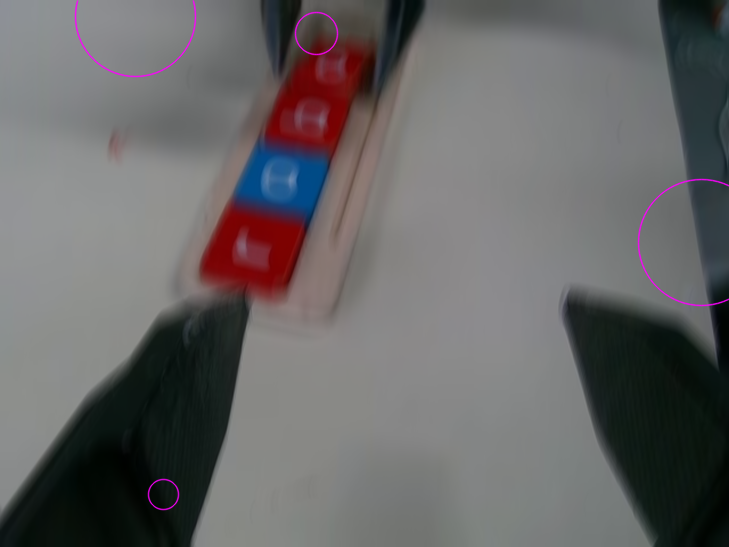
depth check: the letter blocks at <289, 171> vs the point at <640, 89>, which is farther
The point at <640, 89>
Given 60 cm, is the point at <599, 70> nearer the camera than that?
Yep
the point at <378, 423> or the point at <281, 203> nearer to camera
The point at <378, 423>
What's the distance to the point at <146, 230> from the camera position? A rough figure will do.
17 cm
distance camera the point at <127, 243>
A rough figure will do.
16 cm
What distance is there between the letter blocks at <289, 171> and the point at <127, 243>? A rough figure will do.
7 cm
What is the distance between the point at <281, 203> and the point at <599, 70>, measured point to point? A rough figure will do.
18 cm
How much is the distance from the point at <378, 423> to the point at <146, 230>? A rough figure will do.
11 cm
